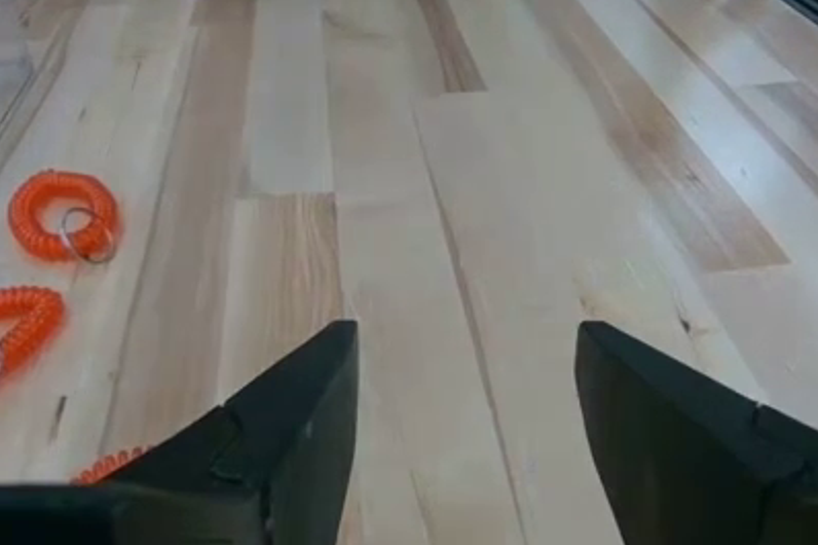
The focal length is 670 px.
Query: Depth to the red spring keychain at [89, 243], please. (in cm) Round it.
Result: Approx. 27 centimeters.
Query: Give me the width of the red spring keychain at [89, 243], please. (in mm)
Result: Approx. 46 millimeters.
